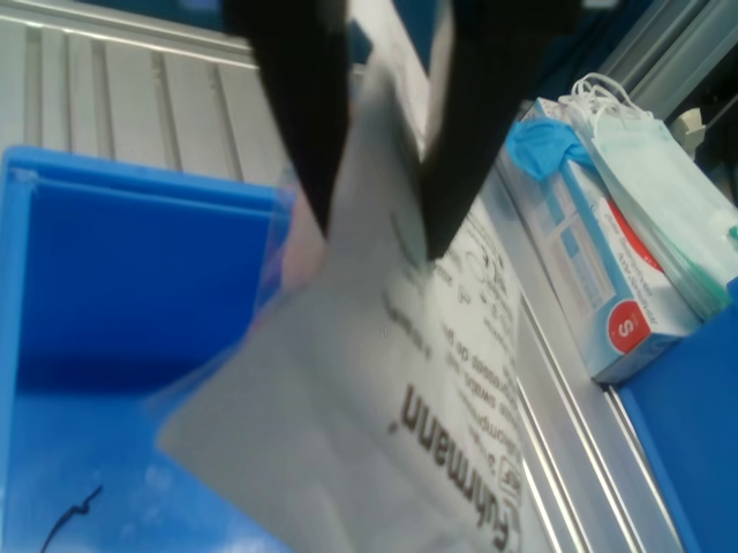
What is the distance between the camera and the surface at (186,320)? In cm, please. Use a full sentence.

Judging by eye, the surface at (186,320) is 32.9 centimeters from the camera.

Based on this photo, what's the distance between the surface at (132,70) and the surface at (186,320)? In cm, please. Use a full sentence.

The distance separating the surface at (132,70) and the surface at (186,320) is roughly 23.4 centimeters.

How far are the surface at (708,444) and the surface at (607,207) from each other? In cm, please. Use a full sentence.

The Euclidean distance from the surface at (708,444) to the surface at (607,207) measures 17.7 centimeters.

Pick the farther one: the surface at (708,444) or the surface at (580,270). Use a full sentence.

Looking at the surface at (708,444) and the surface at (580,270), the one further back is the surface at (580,270).

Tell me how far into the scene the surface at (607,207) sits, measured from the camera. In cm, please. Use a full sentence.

The distance between the camera and the surface at (607,207) comes out to 51.8 centimeters.

